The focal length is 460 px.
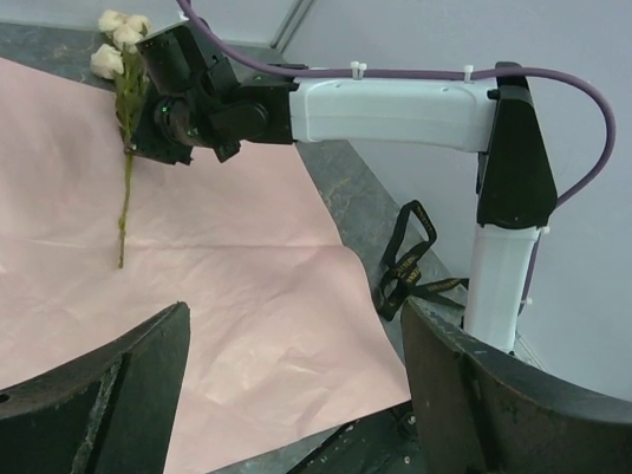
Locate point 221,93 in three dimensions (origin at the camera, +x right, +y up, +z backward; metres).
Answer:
(-0.091, 0.137, -0.444)

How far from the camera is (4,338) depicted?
39.4cm

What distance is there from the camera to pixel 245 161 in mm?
746

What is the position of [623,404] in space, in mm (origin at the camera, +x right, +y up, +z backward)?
(46, -25, -70)

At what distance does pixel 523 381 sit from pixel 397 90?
35.4 centimetres

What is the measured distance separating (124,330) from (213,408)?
0.407 ft

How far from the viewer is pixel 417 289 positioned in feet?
2.613

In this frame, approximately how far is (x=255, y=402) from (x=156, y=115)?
34.0 centimetres

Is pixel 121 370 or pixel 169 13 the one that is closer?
pixel 121 370

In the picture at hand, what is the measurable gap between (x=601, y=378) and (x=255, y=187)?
0.688 metres

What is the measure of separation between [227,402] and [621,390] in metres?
0.701

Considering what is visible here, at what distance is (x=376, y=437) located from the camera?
1.868 feet

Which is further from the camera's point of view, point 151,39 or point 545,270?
point 545,270

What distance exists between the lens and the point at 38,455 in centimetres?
6.0

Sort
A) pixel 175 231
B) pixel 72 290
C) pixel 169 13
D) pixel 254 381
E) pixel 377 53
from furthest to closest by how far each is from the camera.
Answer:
pixel 377 53
pixel 169 13
pixel 175 231
pixel 254 381
pixel 72 290

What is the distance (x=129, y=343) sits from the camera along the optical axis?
0.339ft

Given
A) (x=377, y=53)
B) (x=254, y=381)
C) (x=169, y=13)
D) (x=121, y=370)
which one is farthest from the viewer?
(x=377, y=53)

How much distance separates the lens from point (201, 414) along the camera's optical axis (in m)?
0.463

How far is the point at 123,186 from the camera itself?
58.2 cm

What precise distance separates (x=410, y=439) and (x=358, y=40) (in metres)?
0.759

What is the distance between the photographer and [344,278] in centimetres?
70.9

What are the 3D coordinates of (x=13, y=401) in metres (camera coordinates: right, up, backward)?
(-0.048, -0.026, -0.070)

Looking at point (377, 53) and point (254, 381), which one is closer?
point (254, 381)
